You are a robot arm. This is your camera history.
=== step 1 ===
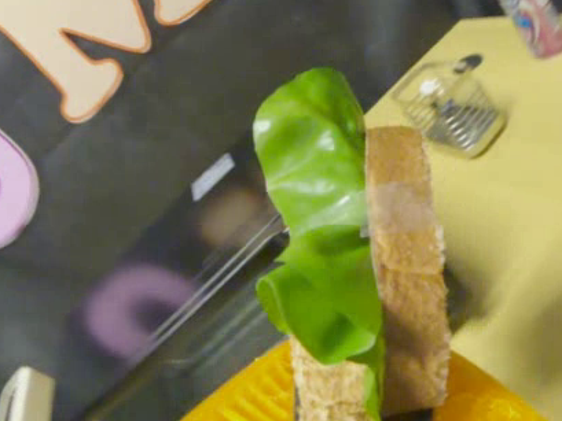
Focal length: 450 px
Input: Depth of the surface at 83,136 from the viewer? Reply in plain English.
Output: The camera is 0.643 metres from the surface at 83,136.
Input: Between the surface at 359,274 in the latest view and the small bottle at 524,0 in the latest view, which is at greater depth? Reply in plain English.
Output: Probably the small bottle at 524,0 in the latest view.
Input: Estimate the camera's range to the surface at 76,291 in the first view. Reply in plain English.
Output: That's 0.728 metres.
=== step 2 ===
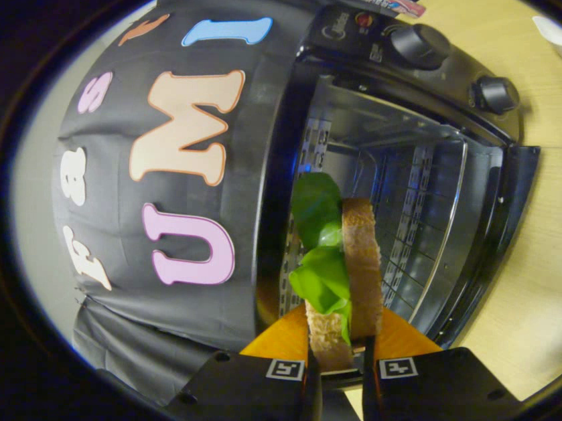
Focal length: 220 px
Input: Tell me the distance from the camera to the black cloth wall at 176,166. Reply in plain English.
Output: That's 0.548 metres.
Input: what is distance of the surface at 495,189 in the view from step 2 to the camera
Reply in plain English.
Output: About 0.106 metres.
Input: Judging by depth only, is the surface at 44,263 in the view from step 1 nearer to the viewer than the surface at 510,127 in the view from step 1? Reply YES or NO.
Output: NO
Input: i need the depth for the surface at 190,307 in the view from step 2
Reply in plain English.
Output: I'd estimate 0.661 metres.
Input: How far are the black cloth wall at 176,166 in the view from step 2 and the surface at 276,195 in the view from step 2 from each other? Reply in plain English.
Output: Estimated: 0.556 metres.
